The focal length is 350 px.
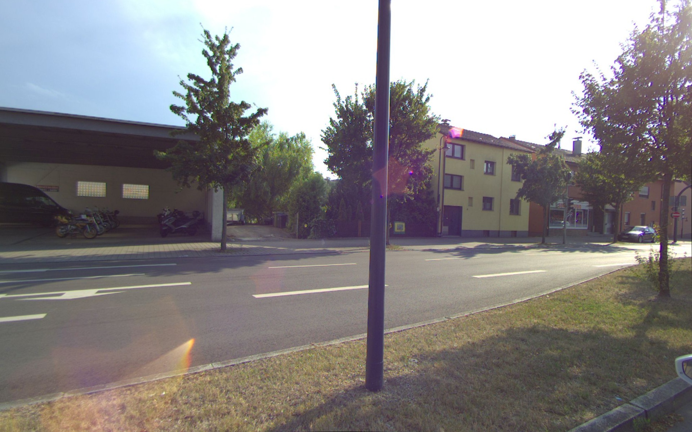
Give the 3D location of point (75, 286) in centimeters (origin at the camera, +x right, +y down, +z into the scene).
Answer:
(-541, 129, 703)

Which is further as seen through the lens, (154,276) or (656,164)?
(154,276)

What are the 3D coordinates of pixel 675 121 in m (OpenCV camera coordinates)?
(5.68, -1.63, 6.17)

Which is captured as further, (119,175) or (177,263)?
(119,175)

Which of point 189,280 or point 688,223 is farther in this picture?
point 688,223

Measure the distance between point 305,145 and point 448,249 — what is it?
17.1 m

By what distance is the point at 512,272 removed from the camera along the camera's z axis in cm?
990

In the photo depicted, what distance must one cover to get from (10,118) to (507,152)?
88.0 feet

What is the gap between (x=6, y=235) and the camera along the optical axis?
51.6 ft

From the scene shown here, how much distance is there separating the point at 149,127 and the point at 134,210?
64.4 feet

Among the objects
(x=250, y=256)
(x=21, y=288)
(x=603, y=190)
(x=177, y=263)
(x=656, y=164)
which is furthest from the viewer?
(x=603, y=190)

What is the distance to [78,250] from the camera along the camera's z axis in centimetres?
1232

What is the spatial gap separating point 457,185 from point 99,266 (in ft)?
74.8

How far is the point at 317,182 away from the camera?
2568 cm

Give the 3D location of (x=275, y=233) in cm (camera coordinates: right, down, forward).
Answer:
(-418, 82, 2021)

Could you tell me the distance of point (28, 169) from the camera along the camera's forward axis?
95.0ft

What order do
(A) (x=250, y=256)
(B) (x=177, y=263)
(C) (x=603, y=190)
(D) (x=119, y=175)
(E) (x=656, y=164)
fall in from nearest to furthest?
(E) (x=656, y=164) → (B) (x=177, y=263) → (A) (x=250, y=256) → (C) (x=603, y=190) → (D) (x=119, y=175)

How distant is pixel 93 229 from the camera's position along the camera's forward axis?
16632 mm

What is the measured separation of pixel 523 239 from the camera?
996 inches

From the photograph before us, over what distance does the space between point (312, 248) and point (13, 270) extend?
929 centimetres

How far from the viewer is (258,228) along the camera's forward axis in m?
22.2

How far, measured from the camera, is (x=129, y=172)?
31.9m

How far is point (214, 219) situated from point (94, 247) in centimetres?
518
